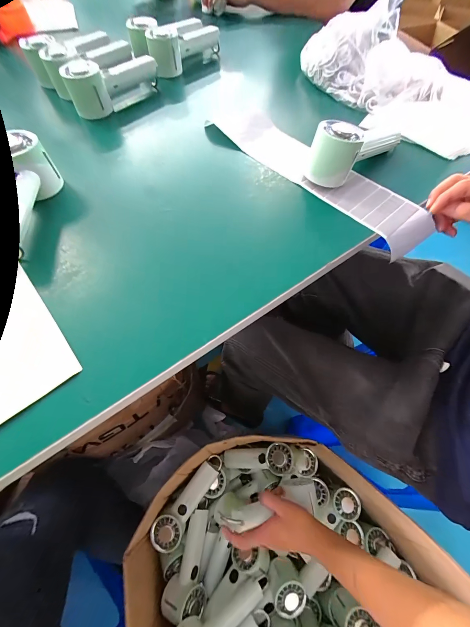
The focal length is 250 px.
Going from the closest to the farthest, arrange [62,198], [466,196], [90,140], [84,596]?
1. [466,196]
2. [62,198]
3. [90,140]
4. [84,596]

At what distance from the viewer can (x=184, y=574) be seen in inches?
19.77

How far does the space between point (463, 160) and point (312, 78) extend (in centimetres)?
32.6

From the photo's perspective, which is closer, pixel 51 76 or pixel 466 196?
pixel 466 196

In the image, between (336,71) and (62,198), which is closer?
(62,198)

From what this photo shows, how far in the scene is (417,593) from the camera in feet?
0.963

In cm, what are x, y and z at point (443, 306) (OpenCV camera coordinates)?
(34.5, -1.1, 41.9)

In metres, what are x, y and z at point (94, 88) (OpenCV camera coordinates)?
(-0.234, -0.374, 0.420)

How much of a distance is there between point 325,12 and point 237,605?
1.538 meters

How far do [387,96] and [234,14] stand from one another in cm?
54.0

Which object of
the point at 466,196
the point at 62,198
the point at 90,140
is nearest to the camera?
the point at 466,196

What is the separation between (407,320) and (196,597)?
0.648 meters

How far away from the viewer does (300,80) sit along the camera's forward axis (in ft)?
1.718

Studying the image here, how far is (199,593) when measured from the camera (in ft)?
1.592

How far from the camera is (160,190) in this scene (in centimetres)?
49.1

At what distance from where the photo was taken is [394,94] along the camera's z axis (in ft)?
1.499

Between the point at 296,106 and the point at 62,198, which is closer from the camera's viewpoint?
the point at 62,198

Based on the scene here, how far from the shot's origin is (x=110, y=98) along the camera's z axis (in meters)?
0.456

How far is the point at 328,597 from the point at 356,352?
0.542m

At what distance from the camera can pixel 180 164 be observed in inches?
19.13

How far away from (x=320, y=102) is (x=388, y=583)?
30.49 inches

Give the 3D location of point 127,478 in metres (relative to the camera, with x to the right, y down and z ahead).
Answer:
(-0.292, 0.448, 0.686)

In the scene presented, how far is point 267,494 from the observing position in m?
0.437
